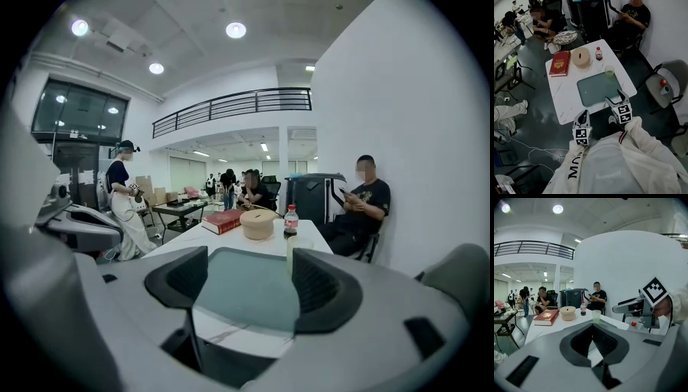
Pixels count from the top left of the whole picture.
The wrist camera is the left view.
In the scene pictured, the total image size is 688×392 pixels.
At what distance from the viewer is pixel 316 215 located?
1.274 meters

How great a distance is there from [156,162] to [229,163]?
4.066m

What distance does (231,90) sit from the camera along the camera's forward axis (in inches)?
121.35

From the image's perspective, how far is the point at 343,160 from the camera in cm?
141.6

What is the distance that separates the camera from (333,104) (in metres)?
1.441

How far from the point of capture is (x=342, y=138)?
53.97 inches

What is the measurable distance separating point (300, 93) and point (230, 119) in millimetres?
2210

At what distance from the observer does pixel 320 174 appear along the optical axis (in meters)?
1.279

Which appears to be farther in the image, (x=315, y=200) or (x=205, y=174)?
(x=205, y=174)

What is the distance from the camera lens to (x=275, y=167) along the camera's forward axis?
6777mm

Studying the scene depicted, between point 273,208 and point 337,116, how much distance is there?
6.422ft

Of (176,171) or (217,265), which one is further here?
(176,171)

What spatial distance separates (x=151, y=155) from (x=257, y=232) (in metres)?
6.183

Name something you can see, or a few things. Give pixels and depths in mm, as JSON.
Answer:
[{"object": "cup", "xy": [297, 244], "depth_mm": 309}]

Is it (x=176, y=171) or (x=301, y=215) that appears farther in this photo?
(x=176, y=171)

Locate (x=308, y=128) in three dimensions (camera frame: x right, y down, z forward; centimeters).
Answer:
(161.3, -173.6, 270.4)

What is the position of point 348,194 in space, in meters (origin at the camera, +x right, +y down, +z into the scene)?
(0.903, 0.019, 0.852)

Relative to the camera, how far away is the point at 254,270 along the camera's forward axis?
0.320 metres
